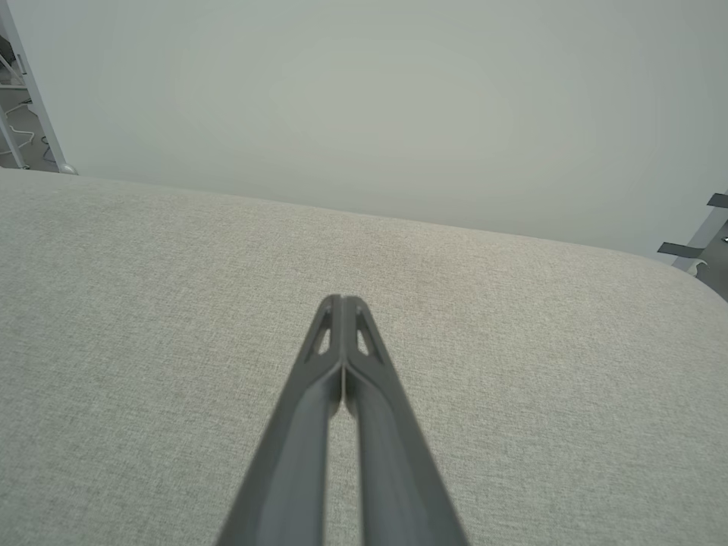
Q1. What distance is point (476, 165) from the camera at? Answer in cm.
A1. Roughly 58.7 cm.

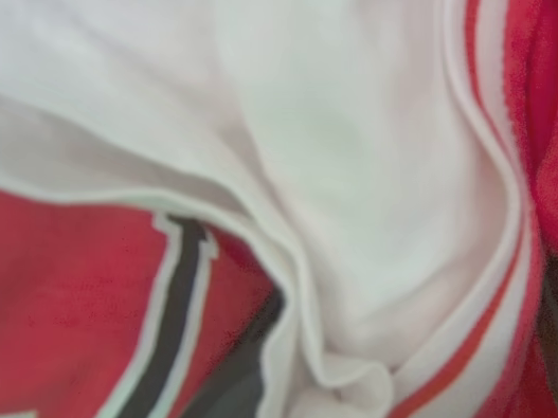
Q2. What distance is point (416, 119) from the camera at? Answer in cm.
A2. Roughly 8.2 cm.

